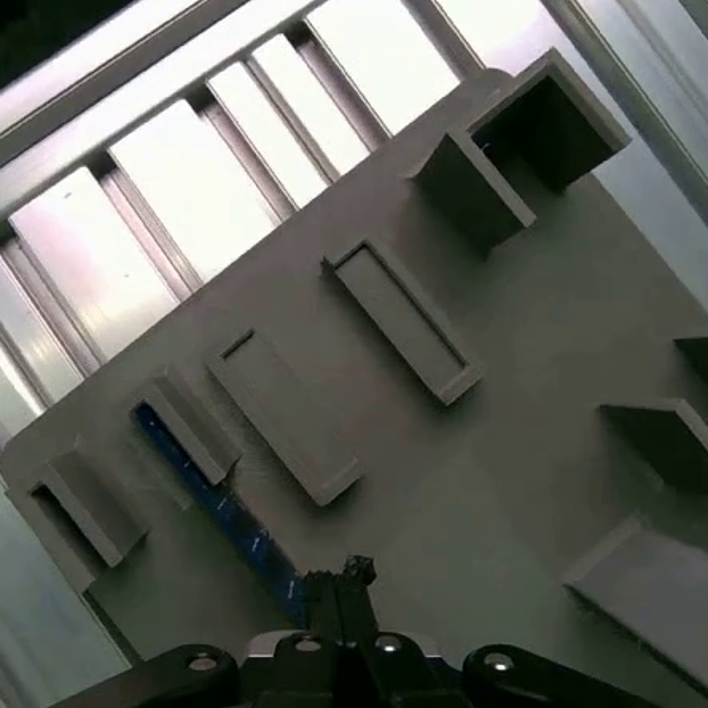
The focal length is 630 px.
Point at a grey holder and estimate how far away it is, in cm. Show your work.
Pixel: (374, 277)
Endpoints: (351, 250), (467, 389)
Size in pixels = √((467 − 351)² + (389 − 250)²) = 181 px
Physical size ≈ 5.4 cm
Depth = focal length × physical size ÷ size in pixels = 630 × 5.4 ÷ 181 = 18.8 cm
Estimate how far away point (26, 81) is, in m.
0.21
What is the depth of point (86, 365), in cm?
20.4
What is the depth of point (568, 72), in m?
0.17
